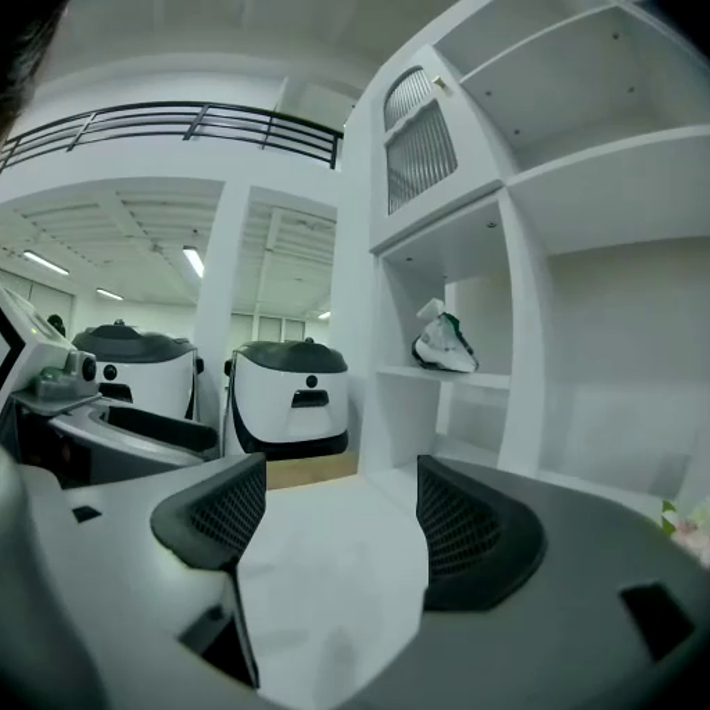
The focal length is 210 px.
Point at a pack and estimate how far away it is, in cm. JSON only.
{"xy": [443, 345], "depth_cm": 25.8}
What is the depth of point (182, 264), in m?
2.98
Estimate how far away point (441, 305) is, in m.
0.27
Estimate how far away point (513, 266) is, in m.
0.19
